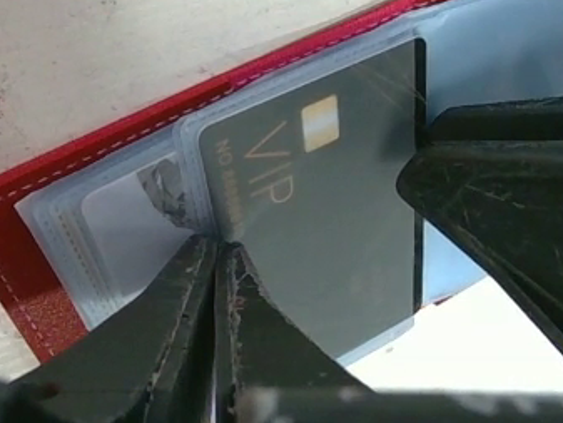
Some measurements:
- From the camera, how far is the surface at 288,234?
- The range from the camera to the surface at 288,234 is 16.1 centimetres.
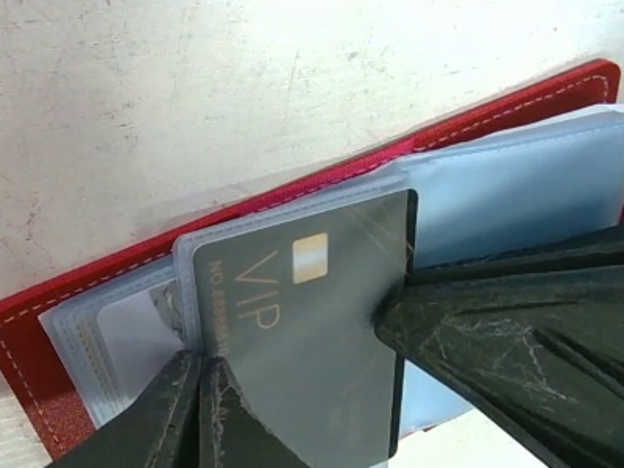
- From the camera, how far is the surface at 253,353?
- The range from the camera to the surface at 253,353 is 15.4 centimetres.
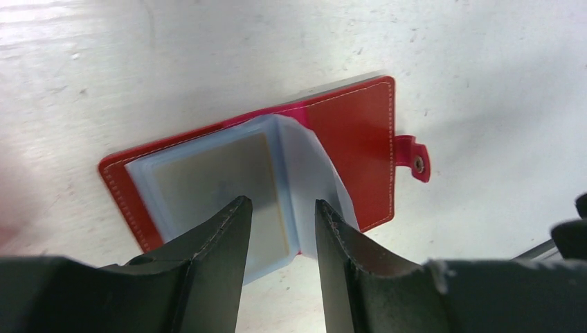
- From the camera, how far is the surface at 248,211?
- The range from the camera to the surface at 248,211 is 14.3 centimetres.
